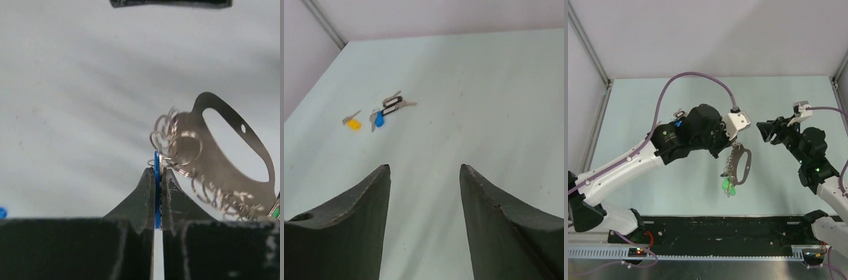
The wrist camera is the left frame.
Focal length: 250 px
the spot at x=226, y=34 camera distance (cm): 39.9
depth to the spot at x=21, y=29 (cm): 48.1
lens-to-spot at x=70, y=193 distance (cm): 43.6
